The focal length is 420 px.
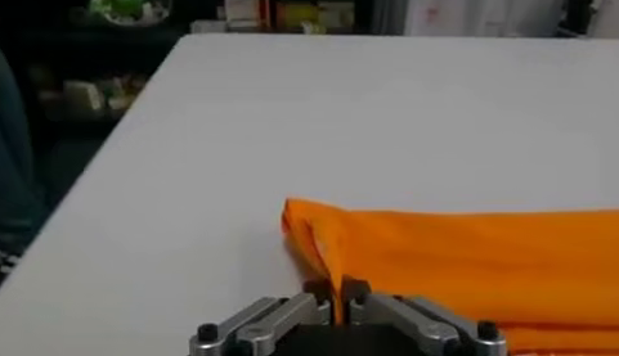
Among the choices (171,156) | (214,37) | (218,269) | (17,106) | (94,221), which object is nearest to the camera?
(218,269)

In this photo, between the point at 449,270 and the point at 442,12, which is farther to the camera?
the point at 442,12

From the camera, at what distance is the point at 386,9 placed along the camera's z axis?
165.8 centimetres

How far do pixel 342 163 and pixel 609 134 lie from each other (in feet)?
0.85

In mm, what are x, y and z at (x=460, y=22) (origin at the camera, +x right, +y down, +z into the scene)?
(546, -564, 1531)

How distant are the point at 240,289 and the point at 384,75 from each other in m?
0.34

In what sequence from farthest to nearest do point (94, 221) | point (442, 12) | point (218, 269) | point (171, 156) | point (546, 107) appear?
1. point (442, 12)
2. point (546, 107)
3. point (171, 156)
4. point (94, 221)
5. point (218, 269)

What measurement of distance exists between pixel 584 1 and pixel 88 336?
6.705 feet

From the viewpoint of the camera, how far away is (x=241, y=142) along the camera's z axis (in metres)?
0.38

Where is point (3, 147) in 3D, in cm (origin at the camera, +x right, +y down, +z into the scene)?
(-81.9, -8.2, 113.0)

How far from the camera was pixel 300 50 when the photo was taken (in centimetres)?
56.3

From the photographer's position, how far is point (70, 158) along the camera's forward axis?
1.80m

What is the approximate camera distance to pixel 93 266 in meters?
0.26

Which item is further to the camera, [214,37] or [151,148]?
[214,37]

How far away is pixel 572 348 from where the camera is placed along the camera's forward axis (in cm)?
24.2

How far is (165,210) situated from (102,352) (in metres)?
0.11

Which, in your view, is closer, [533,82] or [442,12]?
[533,82]

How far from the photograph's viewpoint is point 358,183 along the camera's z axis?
33.0 cm

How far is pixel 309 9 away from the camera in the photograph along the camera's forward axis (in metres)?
1.72

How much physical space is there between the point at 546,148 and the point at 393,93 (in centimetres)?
16.3

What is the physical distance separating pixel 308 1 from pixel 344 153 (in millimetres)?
1572

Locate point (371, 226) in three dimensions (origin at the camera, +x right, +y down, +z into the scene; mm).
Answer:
(41, 33, 282)

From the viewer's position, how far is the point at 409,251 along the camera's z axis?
10.83 inches
